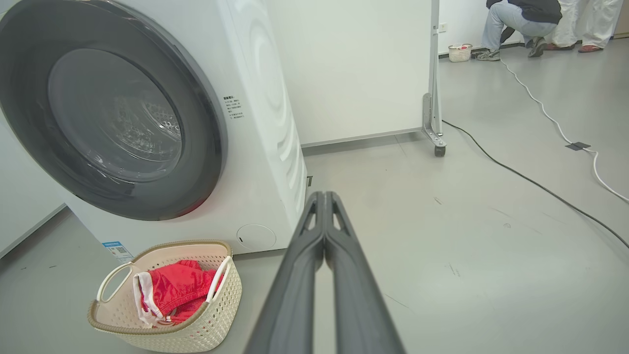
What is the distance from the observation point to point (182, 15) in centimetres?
39.0

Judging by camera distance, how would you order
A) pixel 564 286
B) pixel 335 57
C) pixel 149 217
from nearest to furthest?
pixel 564 286 < pixel 149 217 < pixel 335 57

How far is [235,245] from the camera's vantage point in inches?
26.04

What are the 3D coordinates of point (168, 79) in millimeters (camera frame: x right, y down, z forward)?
(-254, -165, 422)

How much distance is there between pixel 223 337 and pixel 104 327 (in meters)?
0.22

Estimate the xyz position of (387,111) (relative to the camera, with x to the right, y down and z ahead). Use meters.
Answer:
(0.326, -0.269, 1.049)

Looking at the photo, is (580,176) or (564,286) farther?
(580,176)

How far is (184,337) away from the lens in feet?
1.40

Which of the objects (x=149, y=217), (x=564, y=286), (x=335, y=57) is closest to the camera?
(x=564, y=286)

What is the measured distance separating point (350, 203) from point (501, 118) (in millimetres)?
894

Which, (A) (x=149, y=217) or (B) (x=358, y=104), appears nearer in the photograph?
(A) (x=149, y=217)

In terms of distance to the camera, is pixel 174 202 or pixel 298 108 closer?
pixel 174 202

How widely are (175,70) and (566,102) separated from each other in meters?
1.65

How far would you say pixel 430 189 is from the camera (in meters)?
0.80

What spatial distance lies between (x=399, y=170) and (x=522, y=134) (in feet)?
1.79

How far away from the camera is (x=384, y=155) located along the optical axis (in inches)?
41.62

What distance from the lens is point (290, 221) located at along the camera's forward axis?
2.041 feet

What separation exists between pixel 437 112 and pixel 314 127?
537 mm

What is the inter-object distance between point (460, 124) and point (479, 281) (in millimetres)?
877

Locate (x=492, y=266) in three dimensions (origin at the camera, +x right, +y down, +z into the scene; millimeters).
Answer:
(402, 208, 529)

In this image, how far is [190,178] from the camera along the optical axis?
1.710 feet

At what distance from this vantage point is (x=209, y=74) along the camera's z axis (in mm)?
437

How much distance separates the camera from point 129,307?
0.54 m
